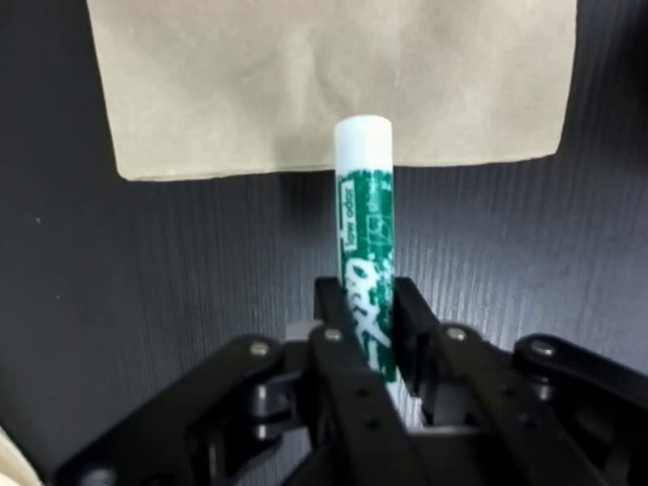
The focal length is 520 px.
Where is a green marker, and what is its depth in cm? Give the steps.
Position in the image: (363, 132)
Edge pixels: (338, 250), (393, 248)
Apparent span = √((393 − 338)² + (250 − 248)²) = 55 px
True span ≈ 1.6 cm
Distance from the camera = focal length × true span / apparent span = 520 × 1.6 / 55 = 15.1 cm
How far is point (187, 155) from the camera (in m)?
0.197
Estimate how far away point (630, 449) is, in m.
0.102
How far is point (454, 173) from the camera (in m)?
0.193
